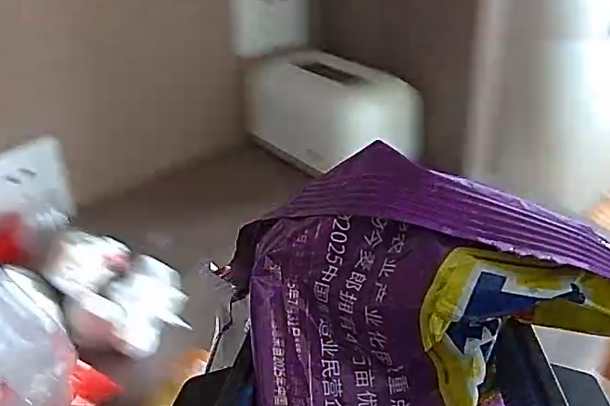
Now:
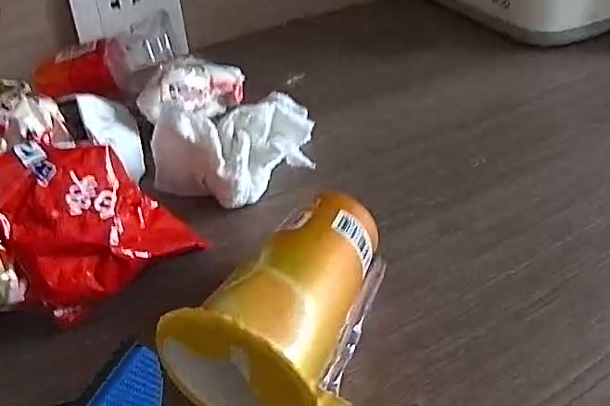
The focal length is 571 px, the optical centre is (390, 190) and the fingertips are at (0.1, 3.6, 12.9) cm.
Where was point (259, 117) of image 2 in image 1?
[143, 294]
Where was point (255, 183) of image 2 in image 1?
[148, 342]
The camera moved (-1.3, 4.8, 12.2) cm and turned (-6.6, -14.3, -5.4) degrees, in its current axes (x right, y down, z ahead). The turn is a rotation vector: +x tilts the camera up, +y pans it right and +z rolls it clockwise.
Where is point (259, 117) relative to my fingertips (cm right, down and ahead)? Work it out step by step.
Same point in image 1: (143, 294)
Lens distortion: too large to triangulate
Depth ≈ 26.5 cm
Right of the camera ≈ -6.3 cm
Down from the camera ≈ -3.5 cm
Offset = (right, down, depth) - fingertips = (-6.3, -3.5, 26.5) - (0.1, 3.6, 12.9) = (-6.4, -7.1, 13.6) cm
If I closed now, would that point be between the fingertips? no
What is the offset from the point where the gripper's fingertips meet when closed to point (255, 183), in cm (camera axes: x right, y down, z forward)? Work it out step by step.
Same point in image 1: (148, 342)
Lens distortion: too large to triangulate
Depth ≈ 27.0 cm
Right of the camera = (x - centre x) · depth / focal length = (255 - 390) · 27.0 / 571 = -6.4 cm
Down from the camera = (y - centre y) · depth / focal length = (183 - 190) · 27.0 / 571 = -0.3 cm
Offset = (right, down, depth) - fingertips = (-6.4, -0.3, 27.0) - (0.1, 3.6, 12.9) = (-6.5, -3.9, 14.1) cm
If I closed now, would that point be between the fingertips? no
